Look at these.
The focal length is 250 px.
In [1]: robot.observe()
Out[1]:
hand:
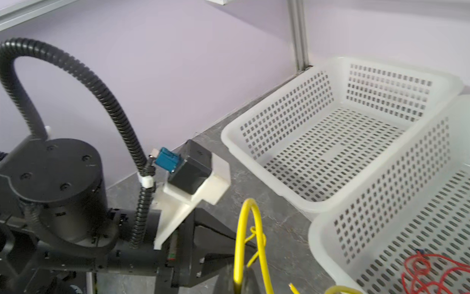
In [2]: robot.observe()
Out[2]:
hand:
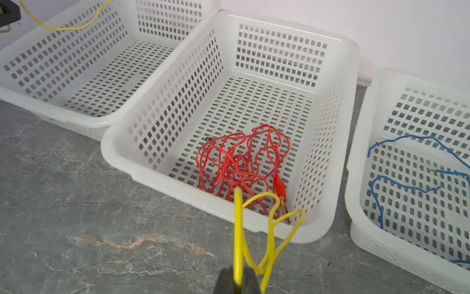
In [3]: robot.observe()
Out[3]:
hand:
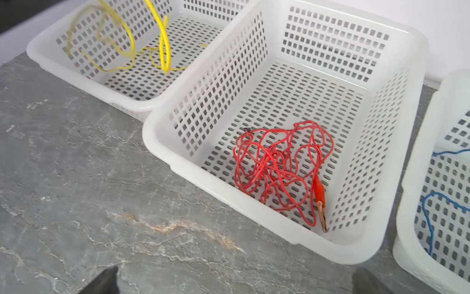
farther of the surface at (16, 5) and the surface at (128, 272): The surface at (128, 272)
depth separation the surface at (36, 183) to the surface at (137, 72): 11 centimetres
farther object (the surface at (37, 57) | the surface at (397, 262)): The surface at (37, 57)
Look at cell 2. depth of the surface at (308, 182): 33 centimetres
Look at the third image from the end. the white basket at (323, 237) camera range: 30 centimetres
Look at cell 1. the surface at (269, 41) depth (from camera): 76 centimetres
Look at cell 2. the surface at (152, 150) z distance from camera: 36 centimetres
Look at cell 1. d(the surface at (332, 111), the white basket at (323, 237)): 36 centimetres
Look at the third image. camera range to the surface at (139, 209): 35 centimetres
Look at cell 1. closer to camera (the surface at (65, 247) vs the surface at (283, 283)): The surface at (65, 247)
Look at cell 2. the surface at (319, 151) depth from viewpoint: 34 centimetres
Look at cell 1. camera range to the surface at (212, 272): 26 centimetres
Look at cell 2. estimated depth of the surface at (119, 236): 33 centimetres
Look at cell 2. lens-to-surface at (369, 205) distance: 35 centimetres
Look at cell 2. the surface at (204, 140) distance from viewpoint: 42 centimetres
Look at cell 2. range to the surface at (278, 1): 51 centimetres
